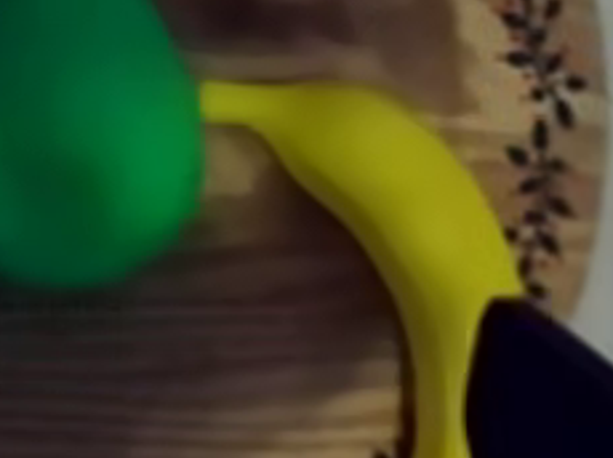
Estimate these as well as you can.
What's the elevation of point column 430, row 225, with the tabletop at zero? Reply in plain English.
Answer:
Measured up from the tabletop, point column 430, row 225 is at 3 centimeters.
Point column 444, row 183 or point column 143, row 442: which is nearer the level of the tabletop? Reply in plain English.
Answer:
Of point column 444, row 183 and point column 143, row 442, point column 143, row 442 is lower.
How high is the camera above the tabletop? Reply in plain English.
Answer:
The camera is 25 centimeters above the tabletop.
